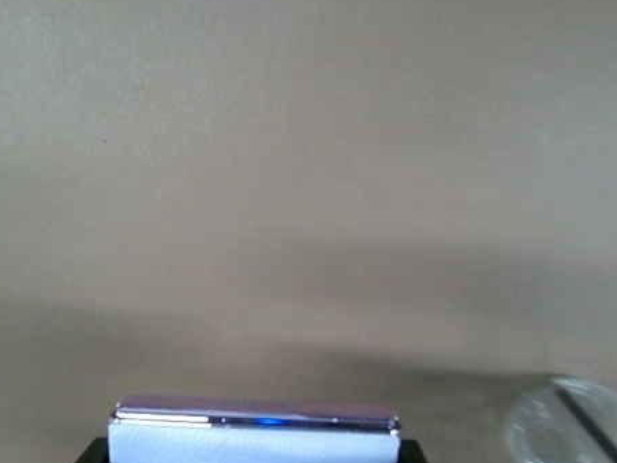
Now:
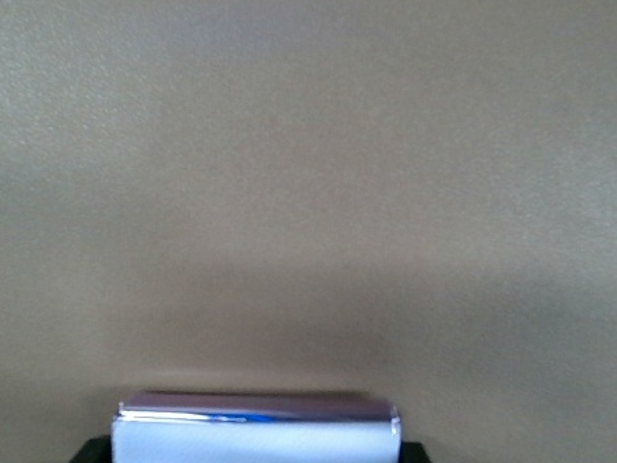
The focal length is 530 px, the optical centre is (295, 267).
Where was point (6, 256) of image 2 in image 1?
[207, 200]
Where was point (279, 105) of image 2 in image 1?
[353, 107]
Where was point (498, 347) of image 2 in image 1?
[482, 237]
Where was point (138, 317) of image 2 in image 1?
[280, 230]
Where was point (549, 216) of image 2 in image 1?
[508, 160]
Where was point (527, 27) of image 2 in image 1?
[492, 53]
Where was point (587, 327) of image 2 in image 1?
[533, 223]
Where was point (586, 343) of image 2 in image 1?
[532, 232]
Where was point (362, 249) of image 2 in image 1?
[402, 185]
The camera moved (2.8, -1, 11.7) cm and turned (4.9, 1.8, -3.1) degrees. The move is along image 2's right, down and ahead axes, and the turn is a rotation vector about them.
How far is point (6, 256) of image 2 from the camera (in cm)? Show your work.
Same point in image 1: (207, 200)
Lens distortion: small
With the camera's turn undone = (207, 200) rotated by (-4.9, -1.8, 3.1) degrees = (193, 240)
Disparity in x = 193 − 6 = 187 px
Pixels from centre = 193 − 295 = -102 px
Depth = (focal length × move right − pixels from centre × move ahead) / disparity = (530 × 2.8 − (-102) × 11.7) / 187 = (1484 − (-1193.4)) / 187 = 2677.4 / 187 = 14.3 cm
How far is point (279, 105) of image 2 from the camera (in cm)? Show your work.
Same point in image 1: (353, 107)
Lens distortion: small
With the camera's turn undone = (353, 107) rotated by (-4.9, -1.8, 3.1) degrees = (342, 159)
Disparity in x = 342 − 279 = 63 px
Pixels from centre = 342 − 295 = 47 px
Depth = (focal length × move right − pixels from centre × move ahead) / disparity = (530 × 2.8 − 47 × 11.7) / 63 = (1484 − 549.9) / 63 = 934.1 / 63 = 14.8 cm
